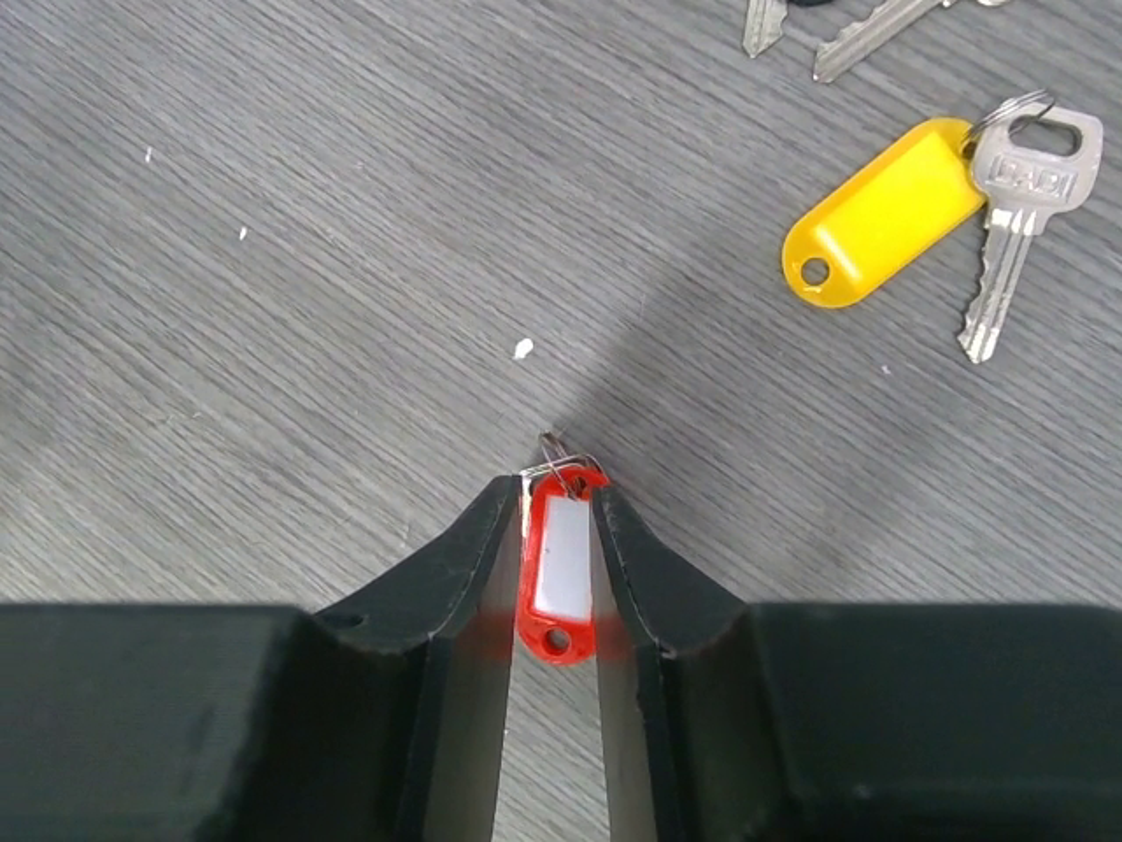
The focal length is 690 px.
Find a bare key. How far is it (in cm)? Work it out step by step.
Location: (1029, 185)
Endpoints: (986, 360), (1049, 109)
Apparent size = sqrt((1049 - 986)^2 + (360 - 109)^2) = 259 px
True size: about 5.1 cm
Depth = focal length * true size / apparent size = 690 * 5.1 / 259 = 13.6 cm
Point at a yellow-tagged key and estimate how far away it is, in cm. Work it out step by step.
Location: (917, 192)
Endpoints: (795, 289), (963, 154)
Apparent size = sqrt((963 - 795)^2 + (289 - 154)^2) = 216 px
True size: about 4.3 cm
Depth = focal length * true size / apparent size = 690 * 4.3 / 216 = 13.7 cm
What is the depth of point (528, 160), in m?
0.16
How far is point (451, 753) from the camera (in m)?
0.07
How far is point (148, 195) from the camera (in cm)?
17.9
